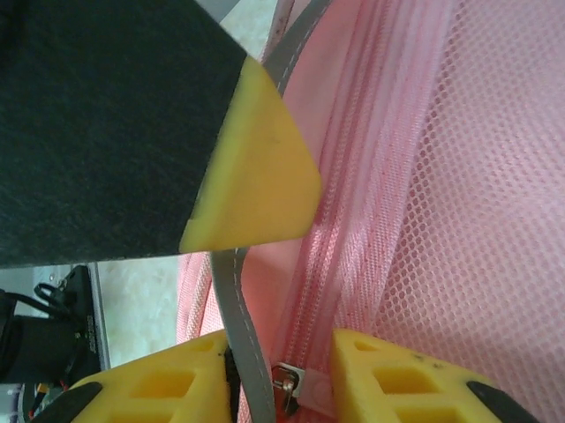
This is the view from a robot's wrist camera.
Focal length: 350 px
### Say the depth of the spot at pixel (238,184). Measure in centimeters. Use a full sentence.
From the viewpoint of this photo, the spot at pixel (238,184) is 6.0 cm away.

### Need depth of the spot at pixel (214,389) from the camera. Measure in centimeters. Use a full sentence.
From the viewpoint of this photo, the spot at pixel (214,389) is 6.5 cm away.

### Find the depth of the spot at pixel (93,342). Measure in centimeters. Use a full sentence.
The spot at pixel (93,342) has a depth from the camera of 36.0 cm.

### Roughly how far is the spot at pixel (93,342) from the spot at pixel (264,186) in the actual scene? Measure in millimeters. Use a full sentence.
Taking depth into account, the spot at pixel (93,342) and the spot at pixel (264,186) are 379 mm apart.

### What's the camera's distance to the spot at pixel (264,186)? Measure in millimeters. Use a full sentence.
The spot at pixel (264,186) has a depth from the camera of 66 mm.

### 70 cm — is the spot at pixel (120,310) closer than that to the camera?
yep

